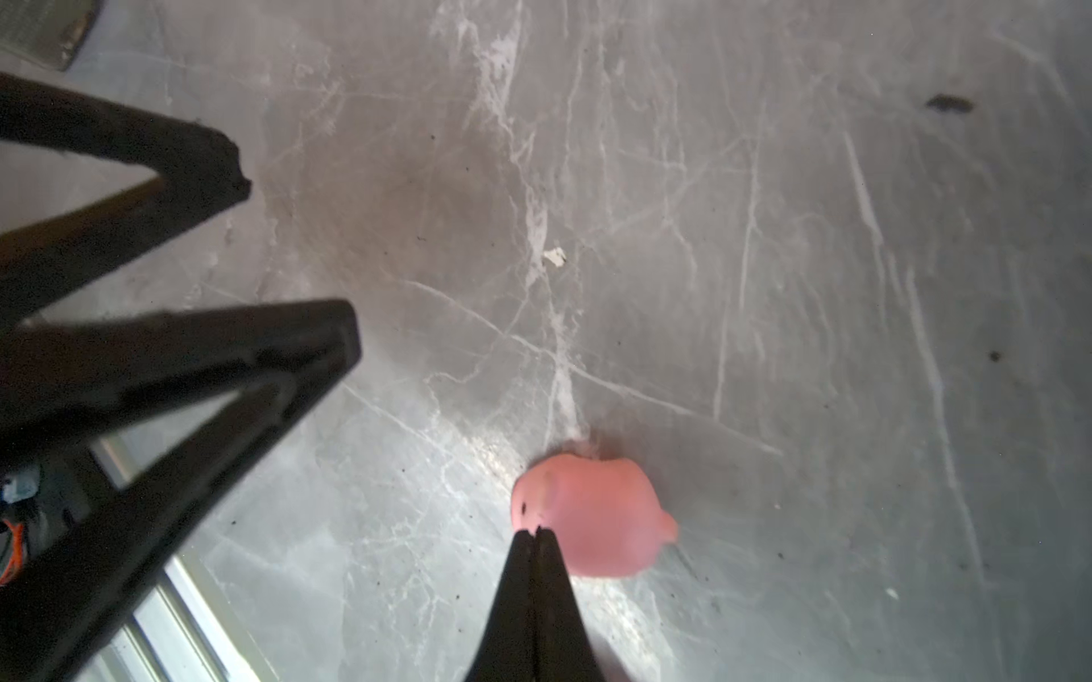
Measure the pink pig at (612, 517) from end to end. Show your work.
Physical span ~ 5.2 cm
Edge pixels: (510, 509), (676, 523)
Span in the image = sqrt((676 - 510)**2 + (523 - 509)**2) = 167 px
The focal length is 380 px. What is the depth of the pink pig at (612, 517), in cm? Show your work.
Depth = focal length * physical span / span in the image = 380 * 5.2 / 167 = 11.8 cm
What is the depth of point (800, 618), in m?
0.116
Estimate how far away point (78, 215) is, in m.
0.084
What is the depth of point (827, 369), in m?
0.114
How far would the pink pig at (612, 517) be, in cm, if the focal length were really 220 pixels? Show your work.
Depth = focal length * physical span / span in the image = 220 * 5.2 / 167 = 6.9 cm
